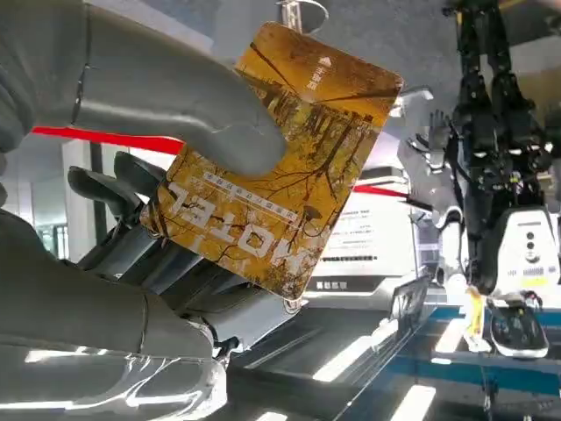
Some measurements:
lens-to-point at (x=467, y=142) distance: 177 centimetres
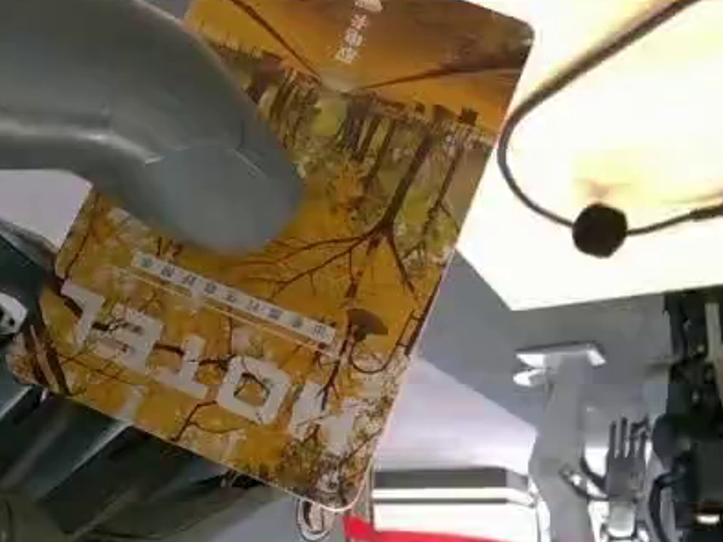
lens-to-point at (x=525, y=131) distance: 36 centimetres
